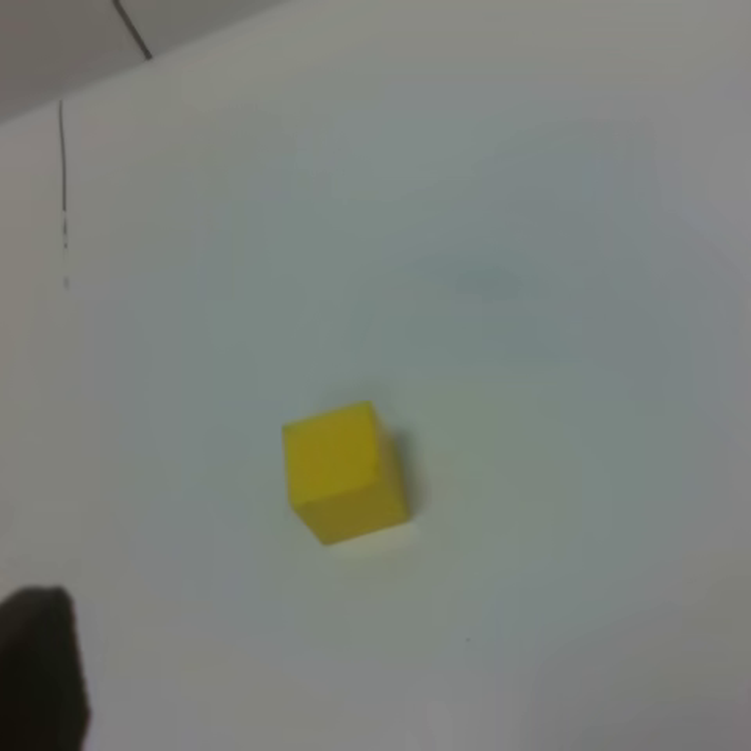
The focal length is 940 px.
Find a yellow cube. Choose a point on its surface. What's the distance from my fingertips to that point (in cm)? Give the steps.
Where the fingertips would meet: at (415, 623), depth ~ 12.0 cm
Yellow cube: at (341, 471), depth ~ 38.8 cm
Ahead = object depth - fingertip depth = 38.8 - 12.0 = 26.8 cm
Right of the fingertips ~ -2.0 cm
Down from the fingertips ~ 0.7 cm
Total distance = sqrt(ahead**2 + right**2 + down**2) = sqrt(26.8**2 + (-2.0)**2 + 0.7**2) = 26.9 cm
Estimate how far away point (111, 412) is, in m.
0.505
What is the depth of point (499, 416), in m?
0.443
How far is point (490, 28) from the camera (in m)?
0.627
